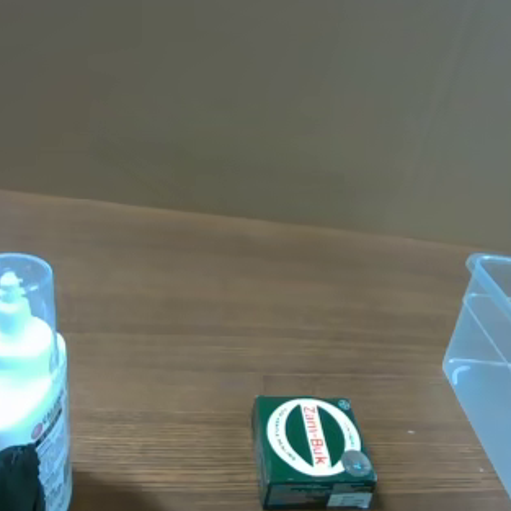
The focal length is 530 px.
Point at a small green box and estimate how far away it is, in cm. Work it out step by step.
Pixel: (311, 454)
Edges: (255, 453), (366, 453)
Size in pixels = 366 − 255 = 111 px
True size ≈ 6.3 cm
Depth = focal length × true size / size in pixels = 530 × 6.3 / 111 = 30.1 cm
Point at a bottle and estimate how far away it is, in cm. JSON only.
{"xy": [17, 397], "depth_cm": 19.6}
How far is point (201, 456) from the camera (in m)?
0.310
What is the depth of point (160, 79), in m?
0.534
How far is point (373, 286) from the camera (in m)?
0.540
